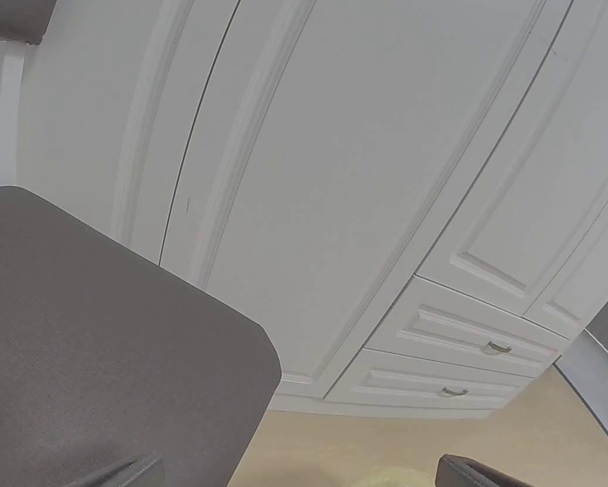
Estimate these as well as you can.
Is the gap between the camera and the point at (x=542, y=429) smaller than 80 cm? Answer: No
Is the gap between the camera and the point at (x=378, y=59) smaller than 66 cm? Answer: Yes
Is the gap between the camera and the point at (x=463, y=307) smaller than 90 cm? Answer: Yes
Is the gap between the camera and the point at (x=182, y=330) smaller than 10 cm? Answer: No
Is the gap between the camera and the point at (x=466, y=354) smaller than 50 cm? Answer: No
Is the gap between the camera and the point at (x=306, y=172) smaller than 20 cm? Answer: No
